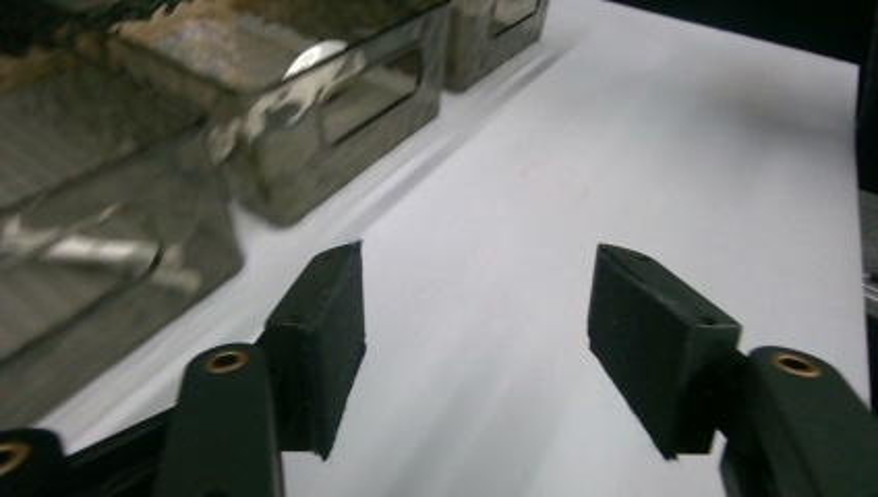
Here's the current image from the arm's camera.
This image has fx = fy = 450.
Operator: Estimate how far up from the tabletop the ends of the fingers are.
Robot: 0.081 m.
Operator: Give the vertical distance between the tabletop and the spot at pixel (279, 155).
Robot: 0.043 m.
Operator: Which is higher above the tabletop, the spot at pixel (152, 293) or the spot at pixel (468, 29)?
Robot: The spot at pixel (468, 29).
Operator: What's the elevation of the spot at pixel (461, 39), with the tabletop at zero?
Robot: 0.039 m.
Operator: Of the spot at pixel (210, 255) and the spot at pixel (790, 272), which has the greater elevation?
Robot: The spot at pixel (210, 255).
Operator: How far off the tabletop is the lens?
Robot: 0.170 m.
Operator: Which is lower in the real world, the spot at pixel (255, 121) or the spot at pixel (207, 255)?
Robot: The spot at pixel (207, 255).
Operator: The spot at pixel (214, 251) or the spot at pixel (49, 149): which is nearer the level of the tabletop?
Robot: The spot at pixel (49, 149).
